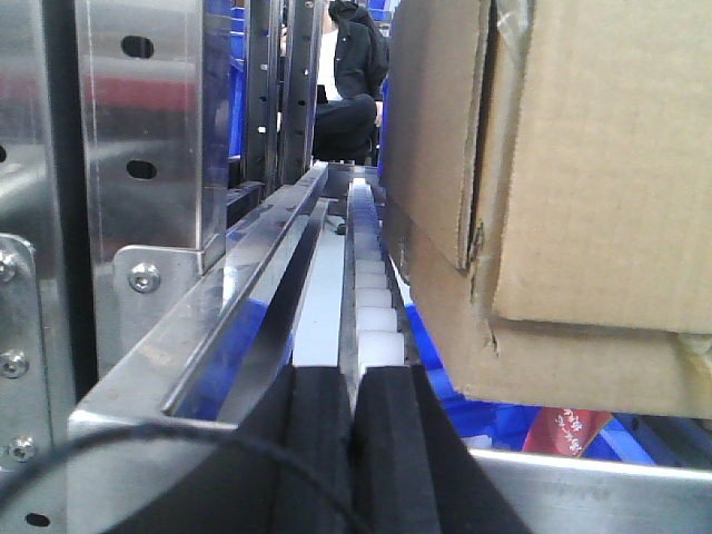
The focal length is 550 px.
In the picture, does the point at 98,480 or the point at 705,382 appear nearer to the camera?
the point at 98,480

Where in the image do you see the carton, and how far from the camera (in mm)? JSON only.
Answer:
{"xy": [579, 189], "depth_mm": 188}

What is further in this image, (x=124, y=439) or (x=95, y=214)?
(x=95, y=214)

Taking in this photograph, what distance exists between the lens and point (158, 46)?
0.227 meters

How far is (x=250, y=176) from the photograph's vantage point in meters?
0.842

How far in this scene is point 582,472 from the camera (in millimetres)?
165

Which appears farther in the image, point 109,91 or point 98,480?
point 109,91

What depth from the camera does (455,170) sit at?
0.232 m

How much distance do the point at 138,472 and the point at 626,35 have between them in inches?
7.35

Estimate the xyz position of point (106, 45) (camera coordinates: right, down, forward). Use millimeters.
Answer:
(-96, -81, 226)

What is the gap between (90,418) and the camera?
0.137m

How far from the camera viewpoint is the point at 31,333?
269mm

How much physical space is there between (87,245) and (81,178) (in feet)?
0.108

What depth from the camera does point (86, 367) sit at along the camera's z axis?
284 mm

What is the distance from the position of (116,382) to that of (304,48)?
85.9cm

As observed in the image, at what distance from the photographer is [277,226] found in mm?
399

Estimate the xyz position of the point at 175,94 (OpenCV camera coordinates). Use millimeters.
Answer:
(-71, -63, 234)

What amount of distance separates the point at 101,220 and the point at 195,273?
48 millimetres
